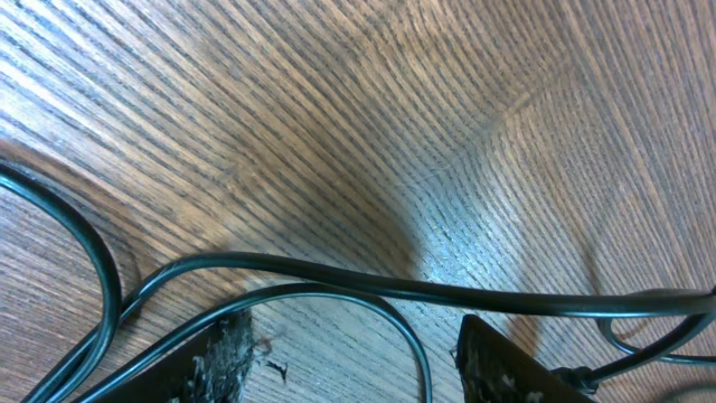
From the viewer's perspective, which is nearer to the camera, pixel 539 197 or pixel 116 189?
pixel 116 189

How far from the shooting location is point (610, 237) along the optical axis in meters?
0.121

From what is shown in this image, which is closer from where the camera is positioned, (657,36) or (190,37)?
(190,37)

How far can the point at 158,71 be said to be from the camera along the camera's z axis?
0.067 meters

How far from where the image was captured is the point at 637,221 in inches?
4.74

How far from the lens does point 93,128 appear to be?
68 mm

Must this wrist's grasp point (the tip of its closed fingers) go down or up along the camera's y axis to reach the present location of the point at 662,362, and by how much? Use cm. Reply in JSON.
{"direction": "down", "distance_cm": 4.1}

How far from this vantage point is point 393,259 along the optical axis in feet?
0.330

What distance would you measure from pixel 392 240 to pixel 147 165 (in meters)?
0.060

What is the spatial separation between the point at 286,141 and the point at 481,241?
63 millimetres

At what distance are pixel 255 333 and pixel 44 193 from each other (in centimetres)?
5.8

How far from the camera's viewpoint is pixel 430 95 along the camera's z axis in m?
0.083

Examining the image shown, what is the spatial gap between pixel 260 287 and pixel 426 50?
2.73 inches

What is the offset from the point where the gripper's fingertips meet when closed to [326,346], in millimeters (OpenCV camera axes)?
(-9, 9, 13)

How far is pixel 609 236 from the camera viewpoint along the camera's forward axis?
0.394ft

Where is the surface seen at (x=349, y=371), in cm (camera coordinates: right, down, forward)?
(-0.3, 5.4, 11.5)

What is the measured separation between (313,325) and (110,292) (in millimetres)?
51

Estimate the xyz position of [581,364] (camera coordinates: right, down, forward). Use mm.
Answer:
(93, 68, 150)

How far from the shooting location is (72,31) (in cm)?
6.2

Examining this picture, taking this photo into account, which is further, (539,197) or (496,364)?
(539,197)

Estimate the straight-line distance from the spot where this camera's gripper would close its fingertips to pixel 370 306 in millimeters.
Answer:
11

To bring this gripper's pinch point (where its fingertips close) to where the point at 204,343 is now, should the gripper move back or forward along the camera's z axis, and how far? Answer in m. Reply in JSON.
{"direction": "back", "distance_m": 0.023}

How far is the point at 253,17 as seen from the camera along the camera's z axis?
6.8 centimetres

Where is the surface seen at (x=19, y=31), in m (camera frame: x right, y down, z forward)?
(-0.056, -0.028, 0.060)

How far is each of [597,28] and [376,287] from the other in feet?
0.271
